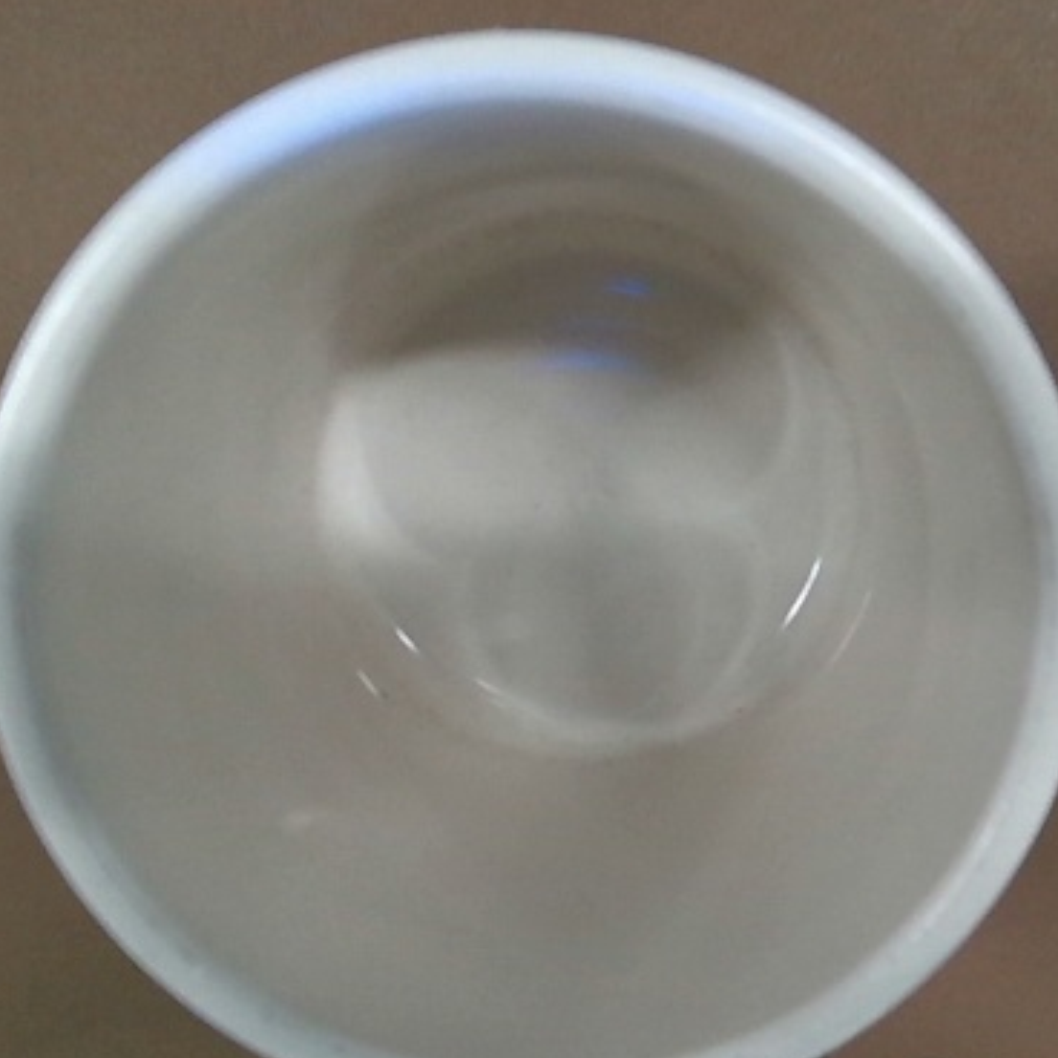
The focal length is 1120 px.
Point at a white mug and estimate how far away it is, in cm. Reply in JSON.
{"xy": [536, 547], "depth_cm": 17.3}
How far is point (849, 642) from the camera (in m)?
0.16
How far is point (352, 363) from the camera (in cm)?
15.9
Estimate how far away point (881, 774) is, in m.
0.13
